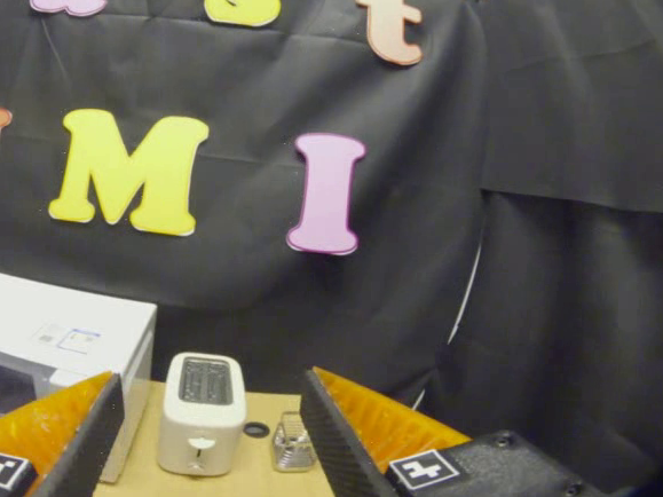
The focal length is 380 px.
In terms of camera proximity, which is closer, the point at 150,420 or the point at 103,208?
the point at 150,420

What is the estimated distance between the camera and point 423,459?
8.1 centimetres

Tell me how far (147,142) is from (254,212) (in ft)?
1.019

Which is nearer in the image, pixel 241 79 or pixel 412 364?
pixel 241 79

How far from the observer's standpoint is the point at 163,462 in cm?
42.8

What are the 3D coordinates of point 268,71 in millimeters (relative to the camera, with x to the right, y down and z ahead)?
(-118, -471, 764)

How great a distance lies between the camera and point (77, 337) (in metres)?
0.395

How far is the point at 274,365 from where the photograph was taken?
0.870 metres

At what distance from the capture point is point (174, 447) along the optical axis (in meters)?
0.421

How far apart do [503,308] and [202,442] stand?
0.715 m

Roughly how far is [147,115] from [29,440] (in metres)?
0.833

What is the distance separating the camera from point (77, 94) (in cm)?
63.5

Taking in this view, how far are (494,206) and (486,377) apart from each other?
46.6cm

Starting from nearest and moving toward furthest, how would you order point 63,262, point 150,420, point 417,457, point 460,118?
point 417,457
point 150,420
point 63,262
point 460,118

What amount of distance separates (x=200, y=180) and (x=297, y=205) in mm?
228

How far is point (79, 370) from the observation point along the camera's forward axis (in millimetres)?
327

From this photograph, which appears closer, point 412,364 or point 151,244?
point 151,244

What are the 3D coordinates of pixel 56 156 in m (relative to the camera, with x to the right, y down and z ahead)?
(-0.615, -0.249, 0.640)

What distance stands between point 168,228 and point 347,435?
2.515ft

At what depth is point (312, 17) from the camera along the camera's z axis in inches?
29.93

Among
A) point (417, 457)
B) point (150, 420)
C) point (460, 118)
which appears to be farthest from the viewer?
point (460, 118)

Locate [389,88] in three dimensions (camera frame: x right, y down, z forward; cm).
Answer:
(17.5, -43.5, 83.1)

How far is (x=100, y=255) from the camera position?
71.9 cm
